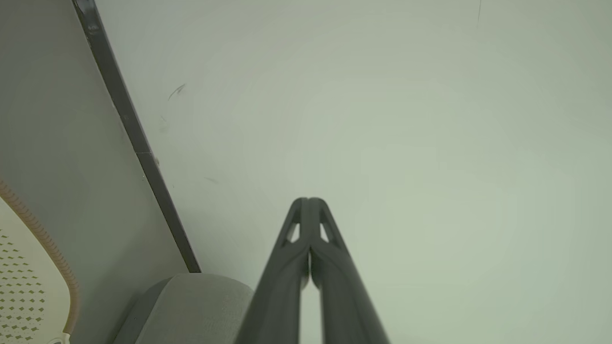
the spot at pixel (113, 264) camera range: 26.5 in
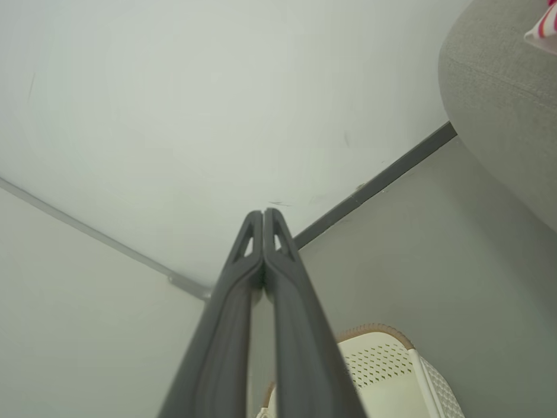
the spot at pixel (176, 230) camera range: 37.4 in
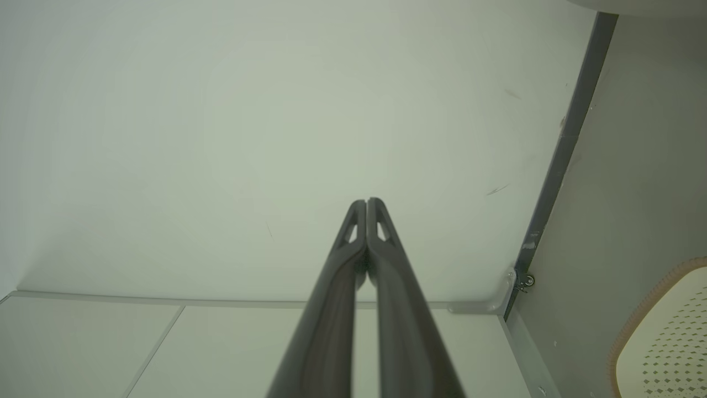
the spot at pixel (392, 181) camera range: 30.8 in
